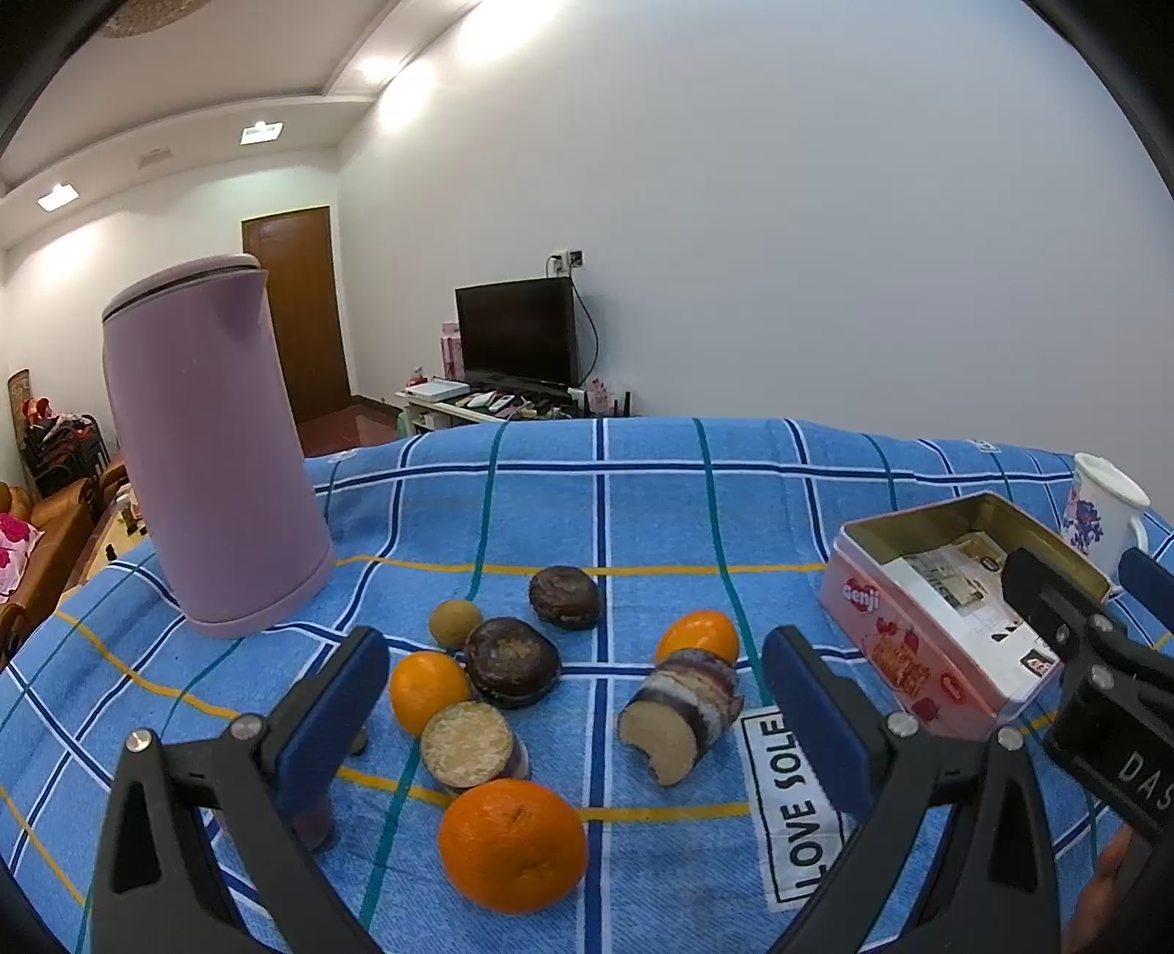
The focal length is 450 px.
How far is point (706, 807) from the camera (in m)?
0.138
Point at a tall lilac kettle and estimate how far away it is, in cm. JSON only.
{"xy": [210, 445], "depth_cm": 19.2}
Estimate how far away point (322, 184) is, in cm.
300.4
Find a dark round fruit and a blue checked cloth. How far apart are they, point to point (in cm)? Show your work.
Dark round fruit: pixel (564, 597), depth: about 23.1 cm
Blue checked cloth: pixel (723, 514), depth: about 30.0 cm
Difference across the image: about 11.6 cm
Depth difference = 30.0 - 23.1 = 6.9 cm
Total distance = sqrt(difference across the image^2 + depth difference^2) = sqrt(11.6^2 + 6.9^2) = 13.5 cm
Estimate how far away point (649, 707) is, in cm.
15.5
